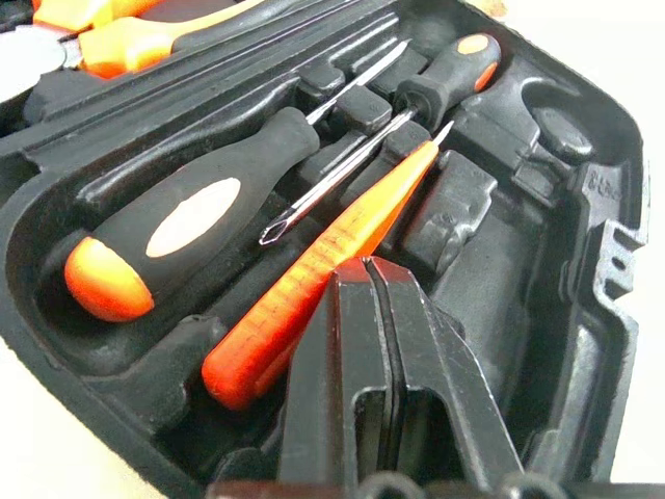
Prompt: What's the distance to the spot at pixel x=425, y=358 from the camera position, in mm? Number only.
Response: 61

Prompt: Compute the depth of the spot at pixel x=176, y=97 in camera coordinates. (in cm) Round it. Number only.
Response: 12

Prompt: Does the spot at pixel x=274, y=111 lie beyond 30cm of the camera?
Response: No.

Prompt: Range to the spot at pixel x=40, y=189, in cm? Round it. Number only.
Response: 9

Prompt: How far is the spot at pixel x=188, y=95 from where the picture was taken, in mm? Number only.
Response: 120

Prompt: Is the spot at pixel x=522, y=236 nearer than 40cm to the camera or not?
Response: Yes.

